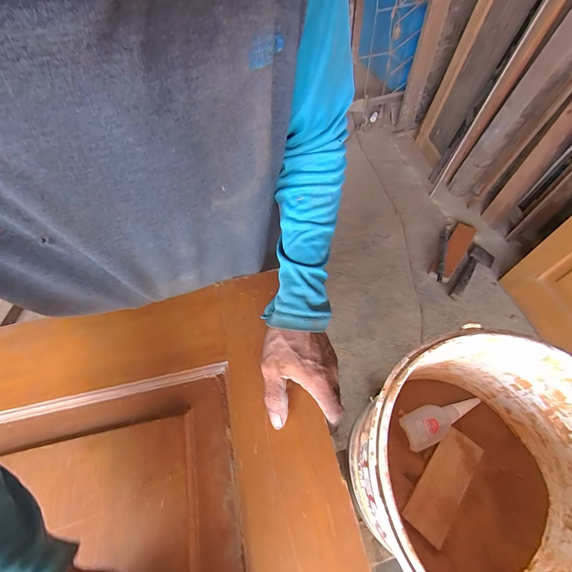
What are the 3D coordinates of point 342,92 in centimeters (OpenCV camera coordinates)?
(5.7, -19.5, 30.2)

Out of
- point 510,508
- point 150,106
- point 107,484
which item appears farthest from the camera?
point 107,484

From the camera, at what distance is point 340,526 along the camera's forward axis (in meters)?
0.290

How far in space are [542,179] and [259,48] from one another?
1.710 metres

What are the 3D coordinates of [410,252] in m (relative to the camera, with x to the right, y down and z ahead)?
(0.619, -0.166, 1.489)

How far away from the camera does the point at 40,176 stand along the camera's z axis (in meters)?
0.179

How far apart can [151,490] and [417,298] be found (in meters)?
1.306

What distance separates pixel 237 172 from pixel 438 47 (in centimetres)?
200.7

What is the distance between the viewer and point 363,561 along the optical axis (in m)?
0.277

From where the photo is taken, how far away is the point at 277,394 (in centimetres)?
33.3

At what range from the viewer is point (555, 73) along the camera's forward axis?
1.167m

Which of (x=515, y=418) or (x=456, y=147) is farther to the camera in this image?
(x=456, y=147)

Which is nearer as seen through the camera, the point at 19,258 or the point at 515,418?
the point at 19,258

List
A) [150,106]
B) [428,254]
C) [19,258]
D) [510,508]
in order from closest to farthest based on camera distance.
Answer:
[150,106], [19,258], [510,508], [428,254]

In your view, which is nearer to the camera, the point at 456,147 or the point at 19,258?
the point at 19,258

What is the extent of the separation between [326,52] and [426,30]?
1.844 meters

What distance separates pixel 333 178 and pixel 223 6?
213mm

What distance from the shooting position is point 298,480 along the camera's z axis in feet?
1.020

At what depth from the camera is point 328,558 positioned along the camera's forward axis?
280mm

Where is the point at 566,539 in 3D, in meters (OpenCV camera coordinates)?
(0.225, 0.203, 0.241)

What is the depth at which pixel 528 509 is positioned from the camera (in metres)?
0.274

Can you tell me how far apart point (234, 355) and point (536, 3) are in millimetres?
1638

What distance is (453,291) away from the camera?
1.368 meters
